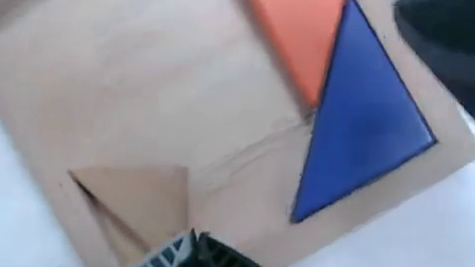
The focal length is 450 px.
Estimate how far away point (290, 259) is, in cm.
13.6
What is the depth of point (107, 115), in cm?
14.4
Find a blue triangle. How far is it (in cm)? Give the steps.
Location: (371, 128)
Edge pixels: (318, 108), (434, 137)
Size in pixels = √((434 − 318)² + (137 − 108)²) = 120 px
Physical size ≈ 3.4 cm
Depth = focal length × physical size / size in pixels = 450 × 3.4 / 120 = 12.8 cm
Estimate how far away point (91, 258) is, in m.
0.142
